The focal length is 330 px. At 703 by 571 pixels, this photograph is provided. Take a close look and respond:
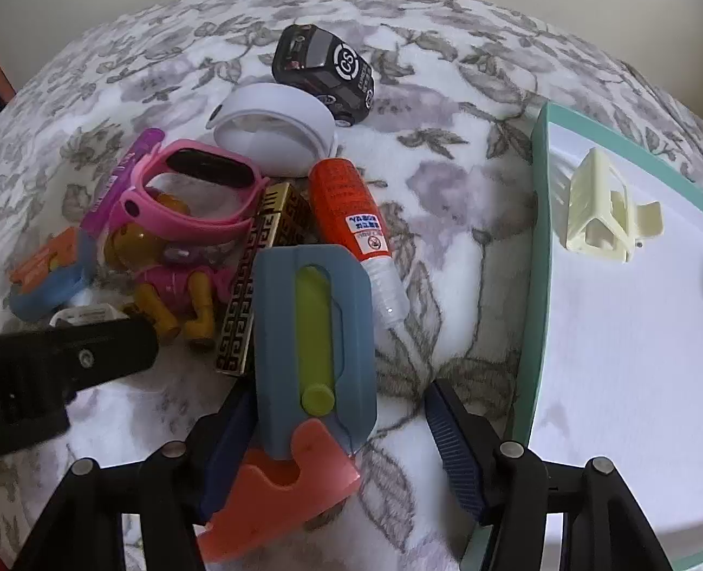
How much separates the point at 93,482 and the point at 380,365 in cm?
10.6

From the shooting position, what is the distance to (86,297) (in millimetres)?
141

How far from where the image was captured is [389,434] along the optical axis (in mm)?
117

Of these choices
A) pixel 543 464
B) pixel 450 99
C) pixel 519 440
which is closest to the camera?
pixel 543 464

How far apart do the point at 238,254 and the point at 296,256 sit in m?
0.05

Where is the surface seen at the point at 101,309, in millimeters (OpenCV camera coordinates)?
(-91, 8, 97)

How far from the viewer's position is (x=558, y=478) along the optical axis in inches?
2.39

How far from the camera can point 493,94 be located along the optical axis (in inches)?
7.34

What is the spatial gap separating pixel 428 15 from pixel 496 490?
36.8cm

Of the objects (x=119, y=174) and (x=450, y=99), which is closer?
(x=119, y=174)

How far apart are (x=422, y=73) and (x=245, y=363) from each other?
0.705 ft

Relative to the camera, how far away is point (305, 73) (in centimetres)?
12.2

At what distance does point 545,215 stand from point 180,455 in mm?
153

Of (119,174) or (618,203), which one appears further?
(119,174)

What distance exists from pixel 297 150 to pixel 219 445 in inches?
5.07

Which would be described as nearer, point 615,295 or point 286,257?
point 286,257

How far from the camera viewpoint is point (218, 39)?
240 mm

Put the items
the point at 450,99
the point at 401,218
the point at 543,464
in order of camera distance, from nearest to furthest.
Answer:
the point at 543,464
the point at 401,218
the point at 450,99

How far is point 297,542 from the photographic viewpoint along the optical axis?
0.10m

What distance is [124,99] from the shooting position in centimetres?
21.3

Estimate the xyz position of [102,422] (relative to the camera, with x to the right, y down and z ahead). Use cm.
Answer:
(-11.9, 6.5, 11.6)

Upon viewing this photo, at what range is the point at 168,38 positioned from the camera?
0.27 meters

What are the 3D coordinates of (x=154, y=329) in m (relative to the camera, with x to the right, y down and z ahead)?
(-0.073, 0.016, 0.108)
